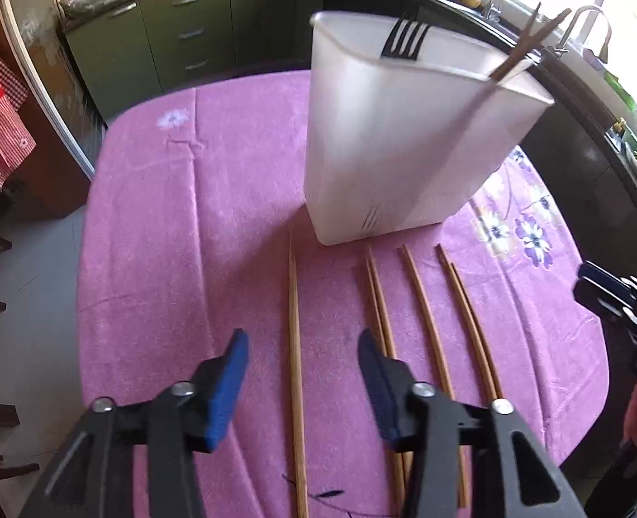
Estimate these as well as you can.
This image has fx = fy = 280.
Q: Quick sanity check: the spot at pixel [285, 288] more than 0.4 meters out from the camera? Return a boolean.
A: False
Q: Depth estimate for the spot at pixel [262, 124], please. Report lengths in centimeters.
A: 27.6 centimeters
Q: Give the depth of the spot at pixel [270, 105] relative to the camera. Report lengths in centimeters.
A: 29.3 centimeters
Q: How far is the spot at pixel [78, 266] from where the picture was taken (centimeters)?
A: 18.7 centimeters
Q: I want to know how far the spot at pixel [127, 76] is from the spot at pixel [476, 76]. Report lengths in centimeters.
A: 171.4 centimeters
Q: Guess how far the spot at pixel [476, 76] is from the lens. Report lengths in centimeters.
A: 8.6 centimeters
